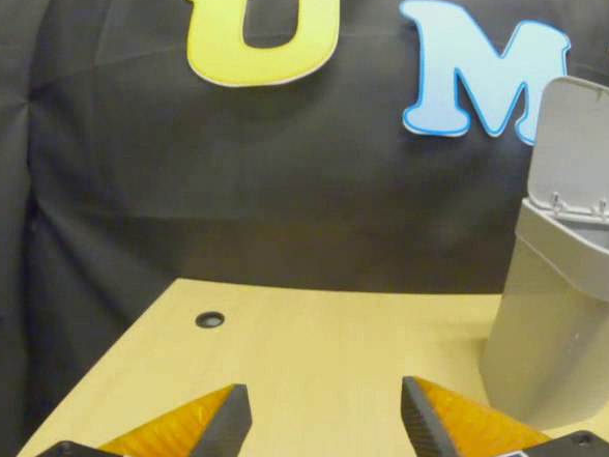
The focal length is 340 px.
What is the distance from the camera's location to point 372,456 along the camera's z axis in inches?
11.75

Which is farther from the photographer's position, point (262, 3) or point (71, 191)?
point (71, 191)

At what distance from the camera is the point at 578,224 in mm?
352

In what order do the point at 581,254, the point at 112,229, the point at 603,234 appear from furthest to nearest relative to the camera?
1. the point at 112,229
2. the point at 603,234
3. the point at 581,254

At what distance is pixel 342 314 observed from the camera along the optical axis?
616 mm

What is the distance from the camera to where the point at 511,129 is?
1.730 ft

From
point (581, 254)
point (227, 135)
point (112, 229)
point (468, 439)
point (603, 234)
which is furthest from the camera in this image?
point (112, 229)

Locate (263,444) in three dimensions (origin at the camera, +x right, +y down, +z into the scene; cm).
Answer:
(-5.4, 29.5, 32.1)

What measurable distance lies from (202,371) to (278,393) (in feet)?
0.413

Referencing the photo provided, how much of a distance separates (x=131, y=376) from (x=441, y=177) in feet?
2.220

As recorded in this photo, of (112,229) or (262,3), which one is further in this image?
(112,229)

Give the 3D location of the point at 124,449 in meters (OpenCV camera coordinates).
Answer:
(-0.060, 0.080, 0.073)

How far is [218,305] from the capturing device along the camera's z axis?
638 millimetres

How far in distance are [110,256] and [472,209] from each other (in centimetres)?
84.3

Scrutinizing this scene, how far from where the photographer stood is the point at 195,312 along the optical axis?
0.610 meters

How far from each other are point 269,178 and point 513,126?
492mm

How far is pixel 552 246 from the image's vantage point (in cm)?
28.0

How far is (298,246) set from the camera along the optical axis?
659mm

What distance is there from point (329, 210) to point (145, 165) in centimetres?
40.1

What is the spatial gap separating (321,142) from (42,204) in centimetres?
74.3

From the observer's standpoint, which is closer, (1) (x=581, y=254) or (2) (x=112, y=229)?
(1) (x=581, y=254)

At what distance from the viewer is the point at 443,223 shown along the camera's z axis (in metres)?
0.620

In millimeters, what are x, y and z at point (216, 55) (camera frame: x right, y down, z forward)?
(-172, -380, 546)
